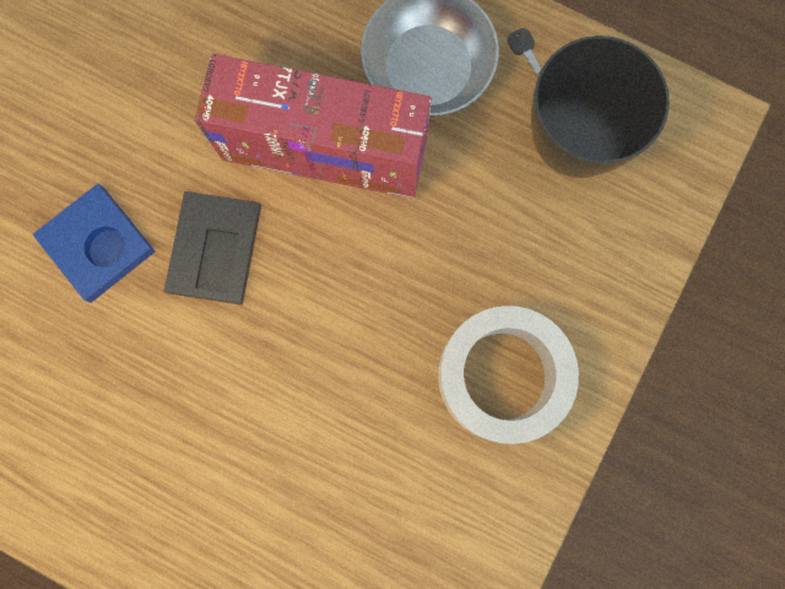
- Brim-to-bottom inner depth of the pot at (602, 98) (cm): 7.1 cm
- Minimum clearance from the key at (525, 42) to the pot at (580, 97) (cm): 2.4 cm
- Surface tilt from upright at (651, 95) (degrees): 6 degrees
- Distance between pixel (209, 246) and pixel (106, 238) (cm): 9.5 cm
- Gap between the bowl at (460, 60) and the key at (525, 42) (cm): 3.1 cm
